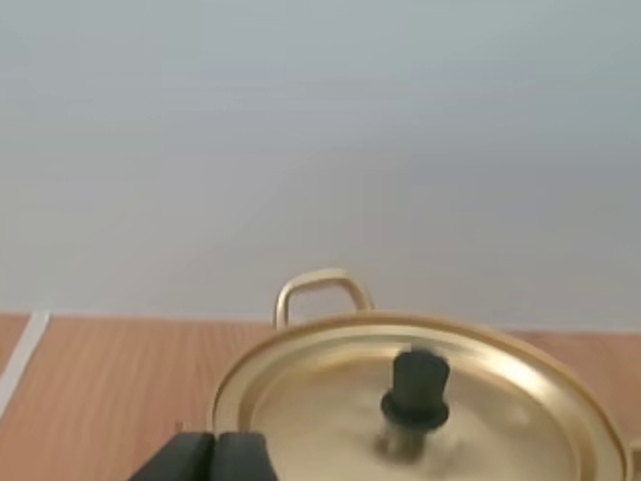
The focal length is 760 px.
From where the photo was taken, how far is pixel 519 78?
45.5 centimetres

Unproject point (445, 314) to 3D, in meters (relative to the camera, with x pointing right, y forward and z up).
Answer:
(0.085, 0.523, -0.051)

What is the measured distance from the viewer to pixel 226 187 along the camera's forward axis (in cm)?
47.6

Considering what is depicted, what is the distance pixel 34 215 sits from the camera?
47.7cm

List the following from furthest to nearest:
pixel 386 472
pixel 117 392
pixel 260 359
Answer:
pixel 117 392 > pixel 260 359 > pixel 386 472

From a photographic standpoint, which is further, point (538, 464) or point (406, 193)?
point (406, 193)

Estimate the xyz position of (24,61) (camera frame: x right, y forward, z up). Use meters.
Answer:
(-0.171, 0.436, 0.103)

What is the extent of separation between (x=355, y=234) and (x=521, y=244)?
110mm

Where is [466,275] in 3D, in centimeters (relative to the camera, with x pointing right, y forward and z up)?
(9.7, 51.1, -2.4)

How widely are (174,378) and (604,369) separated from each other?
0.274 meters

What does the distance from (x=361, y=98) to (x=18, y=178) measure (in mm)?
216

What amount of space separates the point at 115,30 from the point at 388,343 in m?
0.234

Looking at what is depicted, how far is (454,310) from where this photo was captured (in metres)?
0.522

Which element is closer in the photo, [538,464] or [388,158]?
[538,464]

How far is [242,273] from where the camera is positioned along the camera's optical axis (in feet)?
1.646

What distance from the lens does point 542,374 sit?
34.9 cm

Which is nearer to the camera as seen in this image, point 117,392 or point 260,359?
point 260,359

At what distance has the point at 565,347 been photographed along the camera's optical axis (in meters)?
0.512

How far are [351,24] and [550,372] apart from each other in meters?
0.222

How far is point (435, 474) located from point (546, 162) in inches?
10.26

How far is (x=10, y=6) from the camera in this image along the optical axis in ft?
1.387

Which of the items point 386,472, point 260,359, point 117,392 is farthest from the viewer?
point 117,392

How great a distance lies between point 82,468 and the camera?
374 mm
